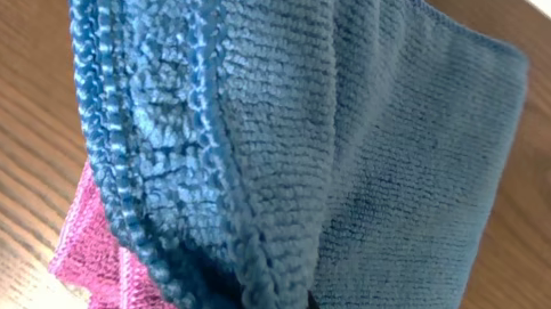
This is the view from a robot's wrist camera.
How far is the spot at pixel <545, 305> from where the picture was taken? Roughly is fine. 28 centimetres
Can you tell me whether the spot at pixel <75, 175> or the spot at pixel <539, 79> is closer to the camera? the spot at pixel <75, 175>
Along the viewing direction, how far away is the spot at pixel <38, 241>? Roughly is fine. 22 centimetres
